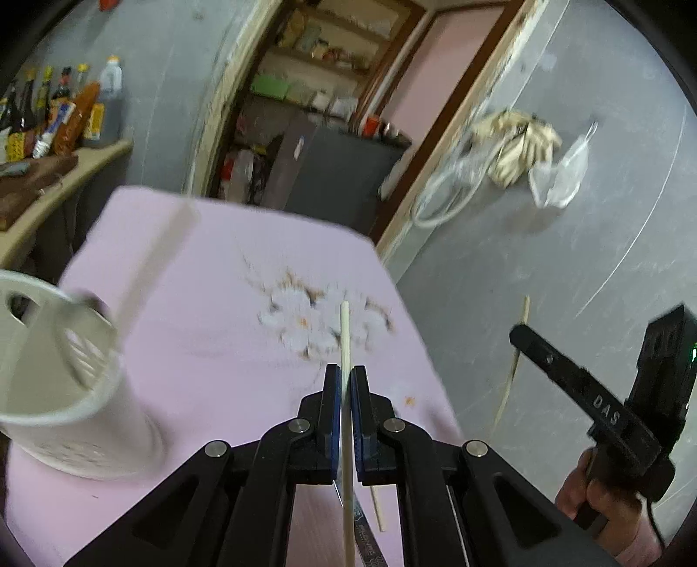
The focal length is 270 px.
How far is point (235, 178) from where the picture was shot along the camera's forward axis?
4.623 feet

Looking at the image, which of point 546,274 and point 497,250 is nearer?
point 546,274

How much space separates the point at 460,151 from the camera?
732 mm

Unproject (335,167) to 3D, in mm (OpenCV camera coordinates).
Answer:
(-38, -593, 1063)

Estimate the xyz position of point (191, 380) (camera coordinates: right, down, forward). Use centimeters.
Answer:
(-13.1, 6.5, 19.8)

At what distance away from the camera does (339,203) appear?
1.208m

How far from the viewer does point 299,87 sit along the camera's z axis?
4.625ft

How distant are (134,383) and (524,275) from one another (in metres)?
0.819

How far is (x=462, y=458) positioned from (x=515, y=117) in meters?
0.888

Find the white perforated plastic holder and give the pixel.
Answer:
(65, 384)

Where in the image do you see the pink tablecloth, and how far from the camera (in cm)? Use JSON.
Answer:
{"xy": [209, 314], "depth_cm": 25.3}

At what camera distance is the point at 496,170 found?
612 millimetres

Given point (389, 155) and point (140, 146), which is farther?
point (389, 155)

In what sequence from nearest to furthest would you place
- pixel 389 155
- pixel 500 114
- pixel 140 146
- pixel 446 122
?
pixel 140 146 < pixel 500 114 < pixel 446 122 < pixel 389 155

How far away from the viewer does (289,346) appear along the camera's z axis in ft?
0.900

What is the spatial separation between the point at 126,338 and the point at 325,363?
0.674ft

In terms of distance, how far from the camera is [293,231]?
426 millimetres

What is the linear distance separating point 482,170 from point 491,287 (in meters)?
0.354

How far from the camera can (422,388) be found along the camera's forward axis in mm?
308

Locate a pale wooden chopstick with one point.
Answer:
(345, 336)
